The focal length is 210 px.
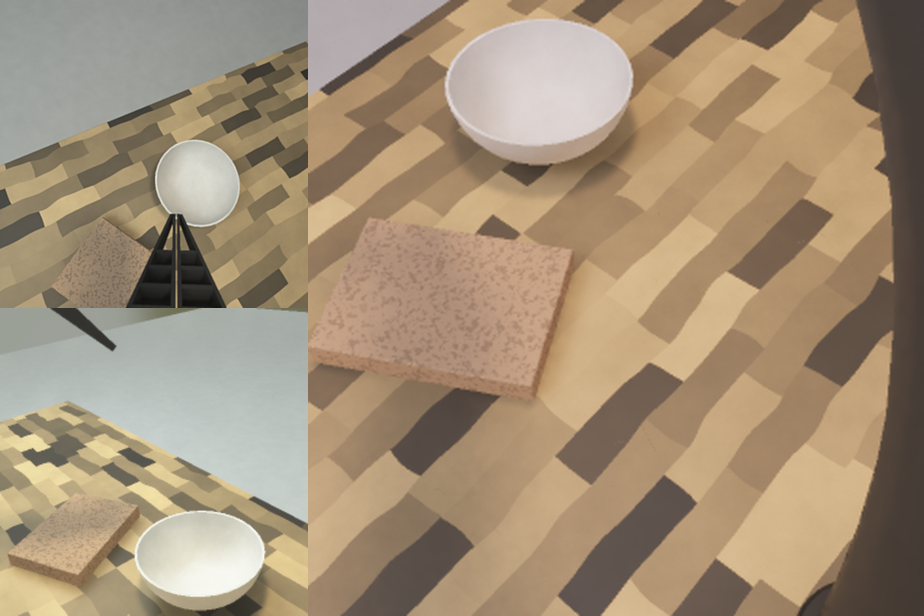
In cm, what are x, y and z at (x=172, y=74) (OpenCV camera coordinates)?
(11.4, -48.2, 125.7)

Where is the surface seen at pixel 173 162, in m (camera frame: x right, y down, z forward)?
(0.040, 0.017, 0.430)

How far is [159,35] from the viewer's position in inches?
52.62

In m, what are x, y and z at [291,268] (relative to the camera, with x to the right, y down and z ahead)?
(0.281, 0.233, 0.409)

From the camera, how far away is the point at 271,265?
407 millimetres

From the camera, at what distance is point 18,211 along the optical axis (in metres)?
0.39

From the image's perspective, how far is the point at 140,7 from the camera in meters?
1.39

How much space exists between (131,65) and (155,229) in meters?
1.09

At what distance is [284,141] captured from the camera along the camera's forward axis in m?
0.49

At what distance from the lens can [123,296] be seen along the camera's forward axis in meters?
0.35

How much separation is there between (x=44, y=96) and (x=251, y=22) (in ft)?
4.84

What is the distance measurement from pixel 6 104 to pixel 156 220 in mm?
1084

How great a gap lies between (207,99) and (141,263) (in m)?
0.39

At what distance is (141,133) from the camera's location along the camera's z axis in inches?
18.24

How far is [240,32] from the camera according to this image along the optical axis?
142.8cm

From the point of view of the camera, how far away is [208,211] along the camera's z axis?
405 millimetres
